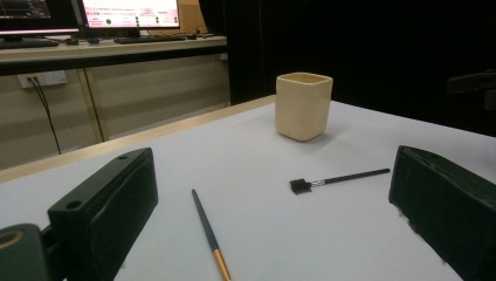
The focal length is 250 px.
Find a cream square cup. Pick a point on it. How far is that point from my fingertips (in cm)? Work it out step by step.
Where the fingertips would meet: pixel (269, 157), depth: about 11.4 cm
Cream square cup: pixel (303, 105), depth: about 43.5 cm
Ahead = object depth - fingertip depth = 43.5 - 11.4 = 32.1 cm
Right of the fingertips: about 8.5 cm
Down from the fingertips: about -6.7 cm
Straight-line distance = sqrt(ahead^2 + right^2 + down^2) = sqrt(32.1^2 + 8.5^2 + (-6.7)^2) = 33.9 cm
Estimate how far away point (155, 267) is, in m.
0.234
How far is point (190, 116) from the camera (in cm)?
183.3
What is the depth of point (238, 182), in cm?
35.7
